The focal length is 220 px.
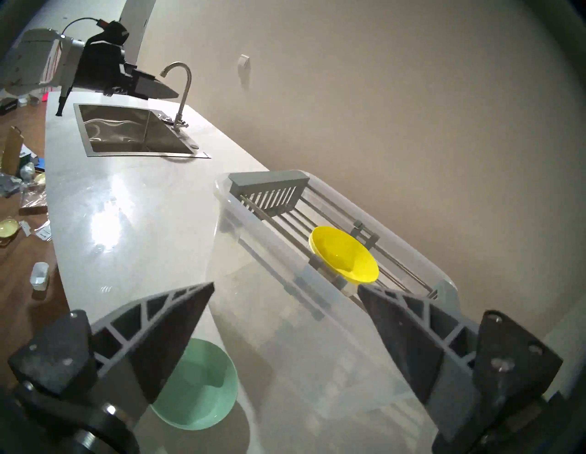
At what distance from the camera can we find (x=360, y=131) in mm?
1035

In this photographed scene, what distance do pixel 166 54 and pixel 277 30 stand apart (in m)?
1.407

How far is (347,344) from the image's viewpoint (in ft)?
0.802

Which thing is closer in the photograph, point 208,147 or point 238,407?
point 238,407

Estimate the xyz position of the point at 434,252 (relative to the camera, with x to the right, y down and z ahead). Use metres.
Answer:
(0.655, 0.126, 0.951)

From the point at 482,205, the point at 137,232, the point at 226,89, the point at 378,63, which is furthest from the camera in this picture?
the point at 226,89

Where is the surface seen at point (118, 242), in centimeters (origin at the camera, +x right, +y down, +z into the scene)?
(-34.1, 3.7, 40.6)

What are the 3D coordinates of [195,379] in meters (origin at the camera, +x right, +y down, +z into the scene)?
(-0.135, 0.223, 0.291)

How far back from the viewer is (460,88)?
0.746 meters

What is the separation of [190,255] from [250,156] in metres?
0.774

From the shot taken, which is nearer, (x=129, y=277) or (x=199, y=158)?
(x=129, y=277)

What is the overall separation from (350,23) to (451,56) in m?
0.501

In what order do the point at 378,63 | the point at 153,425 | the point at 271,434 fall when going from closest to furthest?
the point at 153,425 → the point at 271,434 → the point at 378,63

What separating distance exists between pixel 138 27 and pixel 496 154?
3.677 metres

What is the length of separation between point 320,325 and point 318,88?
3.887 ft

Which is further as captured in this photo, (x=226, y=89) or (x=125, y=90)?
(x=226, y=89)

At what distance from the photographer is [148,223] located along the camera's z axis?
486 mm

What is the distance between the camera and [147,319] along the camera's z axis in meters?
0.069

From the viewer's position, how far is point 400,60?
2.786ft

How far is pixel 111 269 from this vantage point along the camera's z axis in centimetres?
36.0

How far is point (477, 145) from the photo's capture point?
0.767 meters

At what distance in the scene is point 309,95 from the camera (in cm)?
114.3

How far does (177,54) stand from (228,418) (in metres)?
2.490
